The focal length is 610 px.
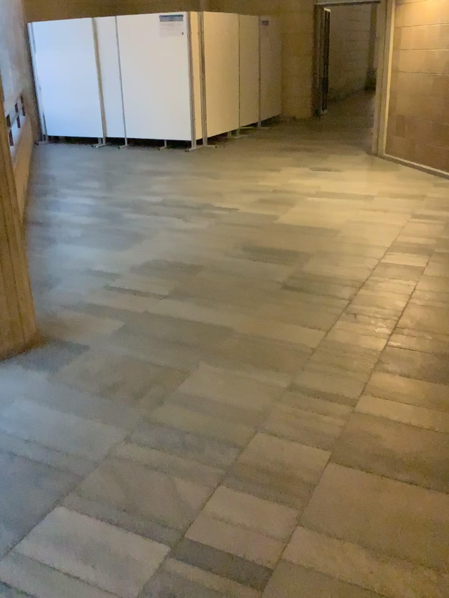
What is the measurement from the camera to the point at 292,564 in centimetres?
181

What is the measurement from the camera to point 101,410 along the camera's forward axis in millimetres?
2572

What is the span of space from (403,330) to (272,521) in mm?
1583

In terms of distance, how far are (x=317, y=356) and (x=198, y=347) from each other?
598 millimetres

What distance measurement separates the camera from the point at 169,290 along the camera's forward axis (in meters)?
3.80

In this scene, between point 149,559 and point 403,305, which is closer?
point 149,559

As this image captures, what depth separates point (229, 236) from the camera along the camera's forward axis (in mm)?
4780

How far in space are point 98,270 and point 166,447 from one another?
2.05m

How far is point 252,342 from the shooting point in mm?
3149

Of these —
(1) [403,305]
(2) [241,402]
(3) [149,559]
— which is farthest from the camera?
(1) [403,305]

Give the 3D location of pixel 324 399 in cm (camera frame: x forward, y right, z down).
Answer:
(263, 42, 43)

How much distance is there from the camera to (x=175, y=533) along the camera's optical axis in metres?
1.92

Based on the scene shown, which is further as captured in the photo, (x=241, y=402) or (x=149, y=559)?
(x=241, y=402)

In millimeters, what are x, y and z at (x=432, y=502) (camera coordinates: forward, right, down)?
(2041, 680, 664)

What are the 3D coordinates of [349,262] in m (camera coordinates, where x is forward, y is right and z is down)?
(4.24, 0.87, -0.26)

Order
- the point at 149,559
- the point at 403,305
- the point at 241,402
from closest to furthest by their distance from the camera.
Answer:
the point at 149,559
the point at 241,402
the point at 403,305

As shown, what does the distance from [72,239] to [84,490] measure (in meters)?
2.96

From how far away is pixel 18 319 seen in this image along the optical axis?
304cm

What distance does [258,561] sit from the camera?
1816 millimetres

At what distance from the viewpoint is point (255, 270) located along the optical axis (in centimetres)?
411

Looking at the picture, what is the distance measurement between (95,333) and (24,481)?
1.19m

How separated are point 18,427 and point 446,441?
167 cm
